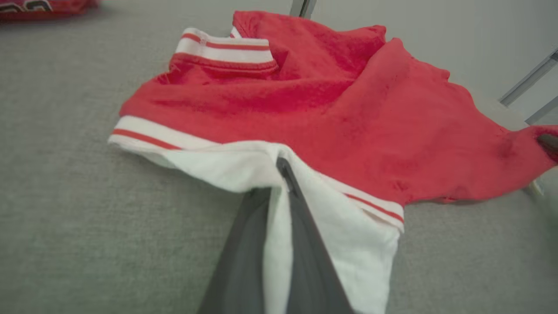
camera to the spot at (503,69) distance pls
(A) 397 mm
(B) 852 mm
Answer: B
Camera distance of the spot at (319,12)?
(A) 386 mm
(B) 1541 mm
(C) 971 mm
(D) 612 mm
Answer: D
Guess how far the spot at (190,284) is from the lens.
(A) 135 mm
(B) 86 mm
Answer: B
